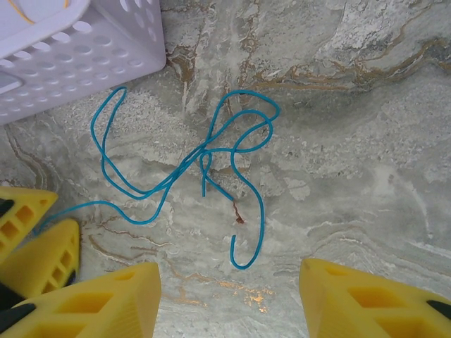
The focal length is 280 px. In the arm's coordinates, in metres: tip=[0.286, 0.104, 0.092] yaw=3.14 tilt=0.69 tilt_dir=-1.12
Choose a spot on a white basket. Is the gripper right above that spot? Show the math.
White basket: pixel (97, 45)
Spot straight below the gripper: (272, 247)
Offset right in the picture ~ -0.082 m
Offset up in the picture ~ 0.117 m
Picture right, in the arm's axes = (cos(yaw), sin(yaw)) = (cos(3.14), sin(3.14)) = (-1.000, 0.002)
Picture up, in the arm's axes = (-sin(yaw), cos(yaw)) = (-0.002, -1.000)
Move = offset right * picture right + offset up * picture up = -0.082 * (-1.000, 0.002) + 0.117 * (-0.002, -1.000) = (0.082, -0.117) m
Target = tip + move = (0.286, 0.104) + (0.082, -0.117) = (0.368, -0.013) m
Length of the move = sqrt(0.082**2 + (-0.117)**2) = 0.143 m
Lined up (within 0.02 m)? 0.143 >= 0.02, so no
